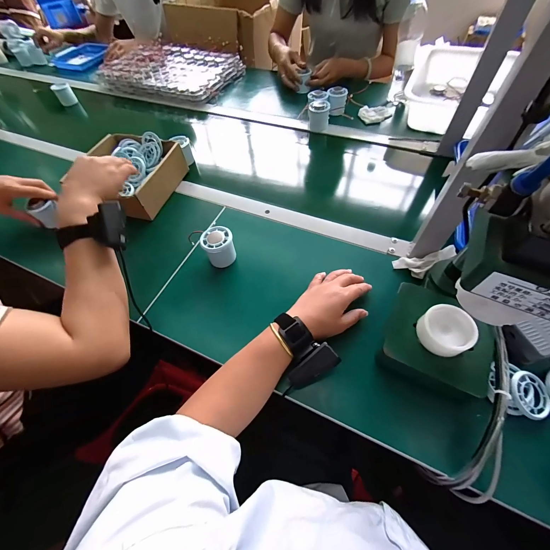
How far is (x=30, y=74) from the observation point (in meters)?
1.24

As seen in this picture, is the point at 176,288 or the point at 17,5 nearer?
the point at 176,288

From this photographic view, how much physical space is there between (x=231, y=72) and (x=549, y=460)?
1225 millimetres

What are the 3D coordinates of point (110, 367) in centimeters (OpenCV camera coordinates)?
(-23.0, 12.9, 36.9)

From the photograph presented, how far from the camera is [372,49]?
33.74 inches

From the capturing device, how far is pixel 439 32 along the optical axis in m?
1.39

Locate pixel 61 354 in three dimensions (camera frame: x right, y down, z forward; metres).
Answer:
(-0.260, 0.097, 0.319)

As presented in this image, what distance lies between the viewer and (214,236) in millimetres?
462

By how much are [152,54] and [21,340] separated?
113.3 cm

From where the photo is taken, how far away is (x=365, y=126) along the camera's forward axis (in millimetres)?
722

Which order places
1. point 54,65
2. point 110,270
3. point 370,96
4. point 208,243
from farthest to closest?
point 54,65, point 370,96, point 208,243, point 110,270

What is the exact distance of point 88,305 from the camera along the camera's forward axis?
0.36m

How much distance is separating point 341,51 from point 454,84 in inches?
14.60

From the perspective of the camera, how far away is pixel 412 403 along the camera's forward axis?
15.20 inches

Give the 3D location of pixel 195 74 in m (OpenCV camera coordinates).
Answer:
(-0.272, -0.685, 0.898)

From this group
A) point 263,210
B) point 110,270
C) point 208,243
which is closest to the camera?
point 110,270

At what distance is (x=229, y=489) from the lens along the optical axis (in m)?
0.26

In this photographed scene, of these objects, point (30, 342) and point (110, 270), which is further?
point (110, 270)

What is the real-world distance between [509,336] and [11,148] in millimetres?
1537

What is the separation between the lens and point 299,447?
506 mm

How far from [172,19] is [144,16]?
0.46m

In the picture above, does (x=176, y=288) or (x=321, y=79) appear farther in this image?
(x=321, y=79)

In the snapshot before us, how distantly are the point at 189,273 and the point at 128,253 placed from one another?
185 mm
